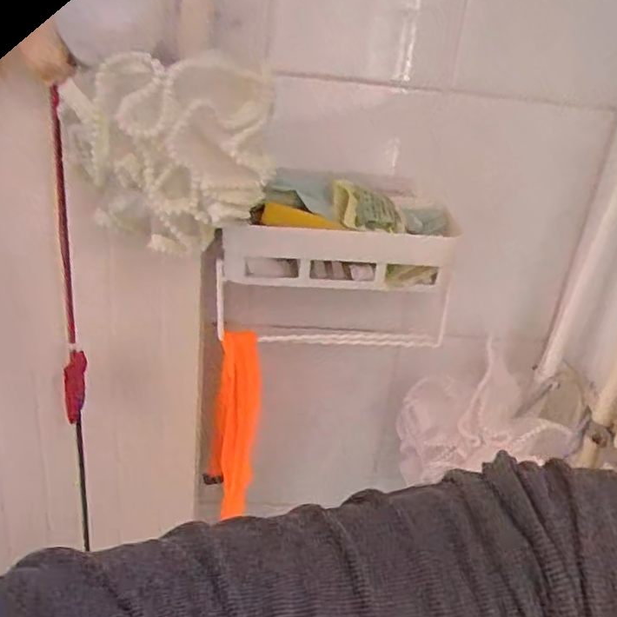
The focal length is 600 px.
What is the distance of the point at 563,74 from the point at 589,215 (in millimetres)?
429

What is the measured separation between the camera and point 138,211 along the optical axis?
509mm

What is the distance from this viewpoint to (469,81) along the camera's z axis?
3.198 feet

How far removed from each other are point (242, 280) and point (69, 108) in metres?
0.236

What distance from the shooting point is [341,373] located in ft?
2.884

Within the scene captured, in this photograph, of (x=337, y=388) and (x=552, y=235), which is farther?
(x=337, y=388)

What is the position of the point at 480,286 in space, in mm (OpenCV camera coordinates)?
(237, -30, 814)

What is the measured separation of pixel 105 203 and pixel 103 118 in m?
0.098

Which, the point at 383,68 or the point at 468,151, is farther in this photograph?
the point at 383,68

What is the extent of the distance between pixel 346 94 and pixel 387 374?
39.2cm

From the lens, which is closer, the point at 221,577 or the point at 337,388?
the point at 221,577

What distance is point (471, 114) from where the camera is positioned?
668 millimetres

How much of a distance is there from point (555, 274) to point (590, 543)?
2.027 feet

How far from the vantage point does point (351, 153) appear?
92.7cm

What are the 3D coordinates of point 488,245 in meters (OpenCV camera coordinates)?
(0.236, -0.083, 0.778)

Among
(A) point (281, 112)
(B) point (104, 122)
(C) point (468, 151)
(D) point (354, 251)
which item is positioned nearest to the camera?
(B) point (104, 122)

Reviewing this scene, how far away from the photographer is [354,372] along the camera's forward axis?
87.5 centimetres

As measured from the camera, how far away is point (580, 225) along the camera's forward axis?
0.734m

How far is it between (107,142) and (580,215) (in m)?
0.557

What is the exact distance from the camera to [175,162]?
1.462ft

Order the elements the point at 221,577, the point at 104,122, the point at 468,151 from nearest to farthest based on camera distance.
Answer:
the point at 221,577, the point at 104,122, the point at 468,151

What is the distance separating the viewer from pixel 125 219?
529 mm

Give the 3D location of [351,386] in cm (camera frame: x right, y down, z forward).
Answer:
(6.4, 11.6, 88.8)
